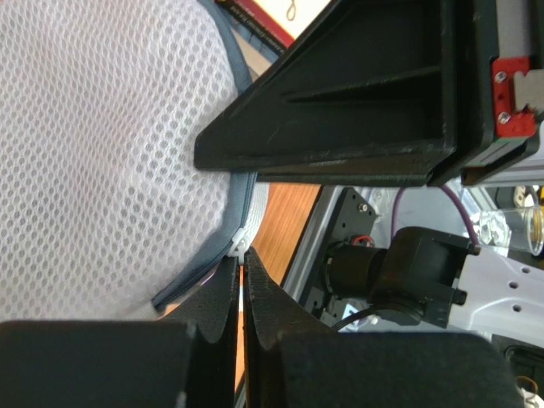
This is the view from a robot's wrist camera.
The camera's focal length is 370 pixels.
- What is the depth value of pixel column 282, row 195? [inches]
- 15.8 in
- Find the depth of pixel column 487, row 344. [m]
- 0.034 m
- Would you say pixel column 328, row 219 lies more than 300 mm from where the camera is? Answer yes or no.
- yes
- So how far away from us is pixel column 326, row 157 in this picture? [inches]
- 4.5 in
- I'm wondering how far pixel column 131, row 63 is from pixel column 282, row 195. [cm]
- 26.9 cm
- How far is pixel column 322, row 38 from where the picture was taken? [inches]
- 4.9 in
